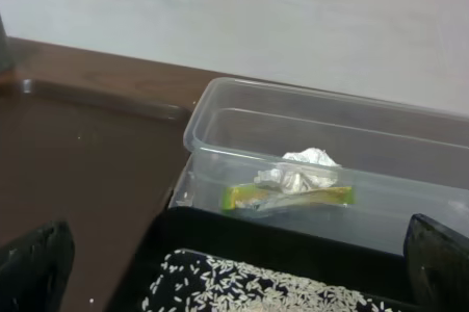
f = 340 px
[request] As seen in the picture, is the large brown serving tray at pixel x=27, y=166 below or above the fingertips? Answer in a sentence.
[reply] The large brown serving tray at pixel x=27, y=166 appears above the fingertips in the picture.
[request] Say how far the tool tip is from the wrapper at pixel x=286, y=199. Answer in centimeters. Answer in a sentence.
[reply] The wrapper at pixel x=286, y=199 lies roughly 20.9 cm from the fingertips.
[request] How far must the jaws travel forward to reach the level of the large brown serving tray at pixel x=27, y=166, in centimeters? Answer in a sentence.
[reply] In the gripper's forward direction, the gap from the tips to the large brown serving tray at pixel x=27, y=166 measures 22.5 cm.
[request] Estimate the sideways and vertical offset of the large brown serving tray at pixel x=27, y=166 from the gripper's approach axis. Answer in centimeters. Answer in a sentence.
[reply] In the tool frame, pointing the fingers straight at the large brown serving tray at pixel x=27, y=166 calls for a shift of 21.4 cm left and 11.5 cm down.
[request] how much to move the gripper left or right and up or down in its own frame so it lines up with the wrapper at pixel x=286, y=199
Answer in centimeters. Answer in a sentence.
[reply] The alignment correction needed for the wrapper at pixel x=286, y=199 in gripper coordinates is 4.7 cm right and 11.2 cm down.
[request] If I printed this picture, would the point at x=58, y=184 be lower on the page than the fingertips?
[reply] No.
